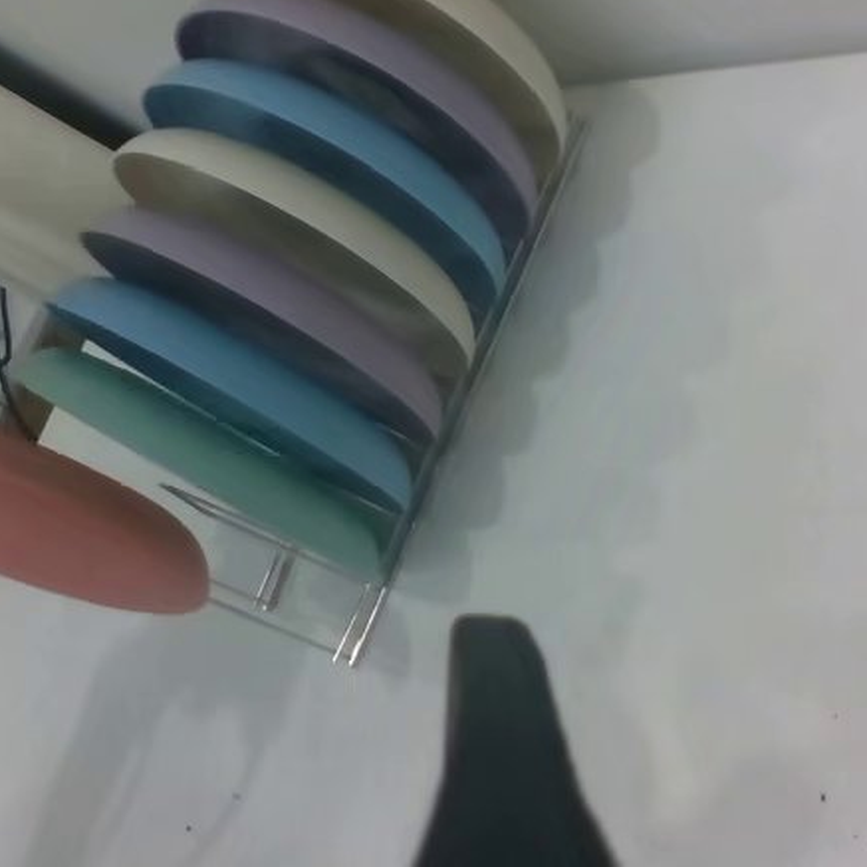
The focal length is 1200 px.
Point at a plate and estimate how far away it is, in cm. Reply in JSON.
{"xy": [260, 108], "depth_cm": 48.0}
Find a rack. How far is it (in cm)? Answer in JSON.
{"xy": [290, 568], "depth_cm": 67.0}
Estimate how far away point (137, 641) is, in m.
0.76
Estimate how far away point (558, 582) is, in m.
0.52
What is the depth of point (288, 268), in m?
0.48
